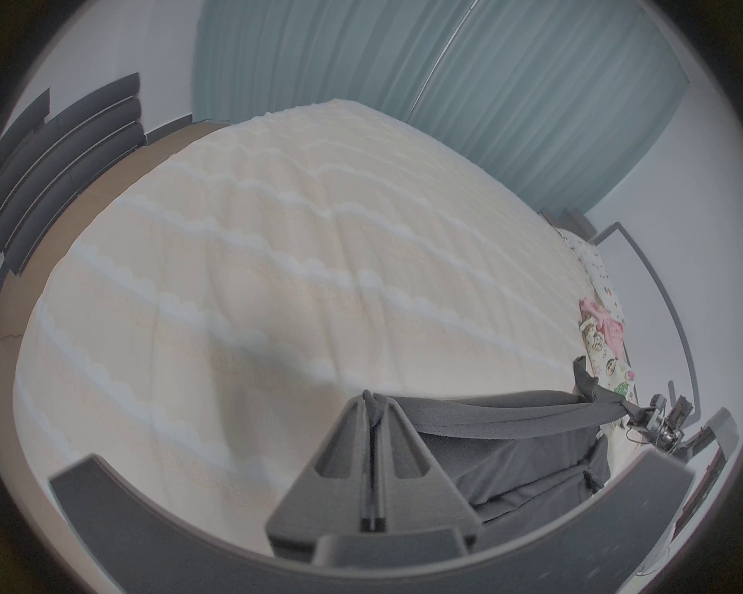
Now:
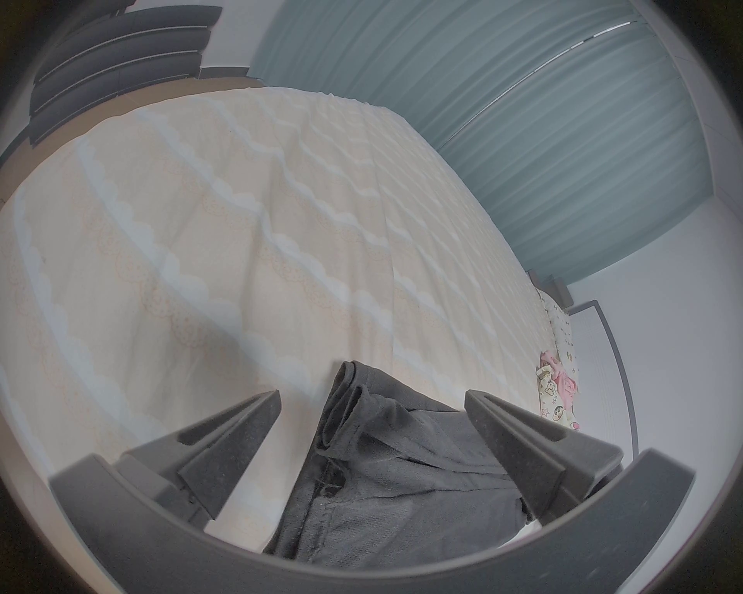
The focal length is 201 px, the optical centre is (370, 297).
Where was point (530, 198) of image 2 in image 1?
[518, 137]
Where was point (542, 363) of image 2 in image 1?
[584, 316]
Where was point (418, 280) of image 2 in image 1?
[420, 303]
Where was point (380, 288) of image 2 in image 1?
[374, 342]
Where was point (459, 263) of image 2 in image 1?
[465, 250]
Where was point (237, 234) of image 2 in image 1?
[200, 357]
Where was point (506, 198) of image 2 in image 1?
[494, 144]
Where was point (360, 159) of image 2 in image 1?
[315, 178]
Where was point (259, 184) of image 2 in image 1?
[205, 279]
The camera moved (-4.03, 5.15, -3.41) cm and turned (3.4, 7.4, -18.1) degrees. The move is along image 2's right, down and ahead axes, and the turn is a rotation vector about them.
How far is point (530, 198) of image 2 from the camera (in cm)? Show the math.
Match in image 1: (518, 137)
Lens distortion: too large to triangulate
Depth: about 114.7 cm
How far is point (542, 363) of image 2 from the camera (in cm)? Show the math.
Match in image 1: (584, 316)
Lens distortion: too large to triangulate
Depth: about 55.9 cm
